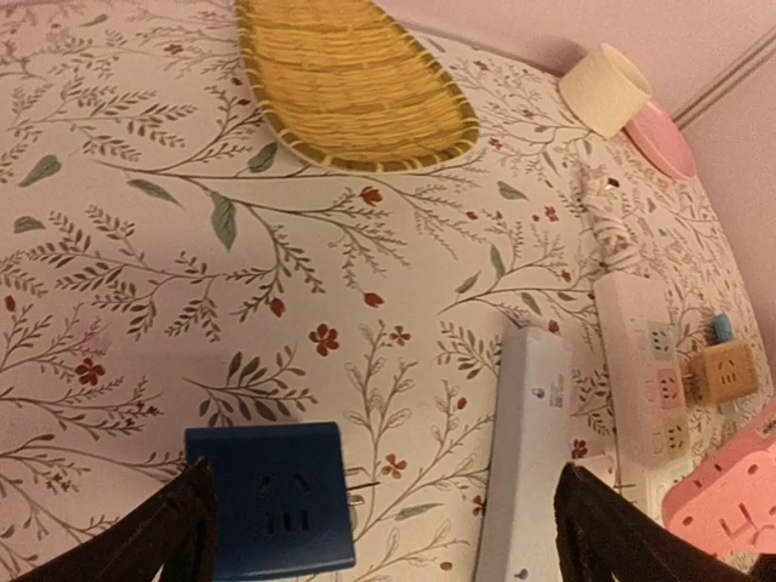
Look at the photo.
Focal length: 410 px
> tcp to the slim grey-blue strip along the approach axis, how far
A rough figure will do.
~8 centimeters
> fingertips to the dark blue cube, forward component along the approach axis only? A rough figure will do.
~2 centimeters
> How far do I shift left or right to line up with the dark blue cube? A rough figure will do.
4 centimeters to the left
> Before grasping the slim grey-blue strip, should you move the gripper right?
Yep
